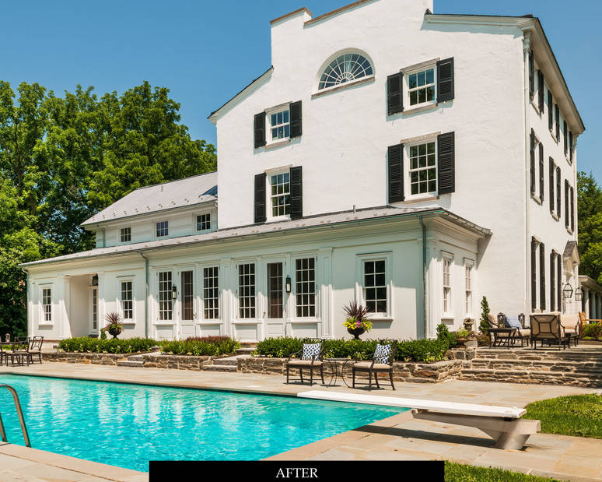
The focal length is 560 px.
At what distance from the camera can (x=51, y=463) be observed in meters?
5.76

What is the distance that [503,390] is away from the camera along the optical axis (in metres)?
12.5

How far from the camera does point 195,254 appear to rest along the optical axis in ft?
68.7

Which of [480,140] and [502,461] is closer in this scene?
[502,461]

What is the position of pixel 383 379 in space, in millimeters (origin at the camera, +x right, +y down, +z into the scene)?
(2103, 3551, 14326)

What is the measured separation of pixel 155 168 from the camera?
3815cm

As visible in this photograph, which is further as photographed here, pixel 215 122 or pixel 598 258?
pixel 598 258

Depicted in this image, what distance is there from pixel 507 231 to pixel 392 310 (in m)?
4.94

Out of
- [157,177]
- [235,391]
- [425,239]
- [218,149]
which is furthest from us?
[157,177]

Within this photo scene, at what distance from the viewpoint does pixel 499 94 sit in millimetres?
18056

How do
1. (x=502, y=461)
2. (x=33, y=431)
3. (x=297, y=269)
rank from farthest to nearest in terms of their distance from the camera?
(x=297, y=269) → (x=33, y=431) → (x=502, y=461)

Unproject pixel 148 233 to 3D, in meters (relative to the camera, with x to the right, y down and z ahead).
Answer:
(-7.55, -0.38, 27.54)

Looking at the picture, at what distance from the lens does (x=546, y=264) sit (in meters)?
20.5

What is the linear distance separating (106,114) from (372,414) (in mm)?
36111

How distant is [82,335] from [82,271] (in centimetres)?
328

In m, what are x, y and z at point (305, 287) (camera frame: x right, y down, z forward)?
(0.14, 1.51, 18.10)

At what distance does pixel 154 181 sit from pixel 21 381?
22639 millimetres

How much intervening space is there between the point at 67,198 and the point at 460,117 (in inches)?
1100

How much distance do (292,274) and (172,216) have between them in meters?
10.5

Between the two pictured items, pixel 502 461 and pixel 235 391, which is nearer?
pixel 502 461

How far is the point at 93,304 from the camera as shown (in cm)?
2718

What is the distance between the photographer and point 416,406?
771 cm

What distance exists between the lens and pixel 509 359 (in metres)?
14.7
